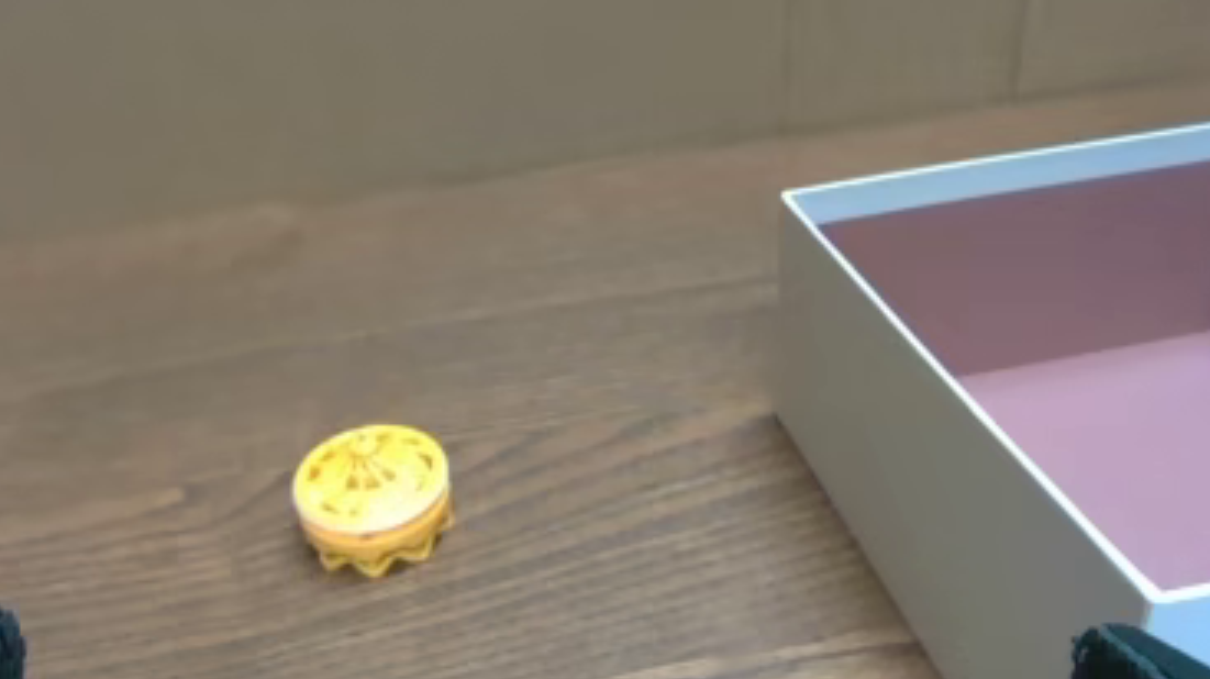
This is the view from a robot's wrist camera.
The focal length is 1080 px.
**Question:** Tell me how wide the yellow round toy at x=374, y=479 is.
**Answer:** 1.9 inches.

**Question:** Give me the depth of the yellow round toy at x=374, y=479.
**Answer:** 13.7 inches.

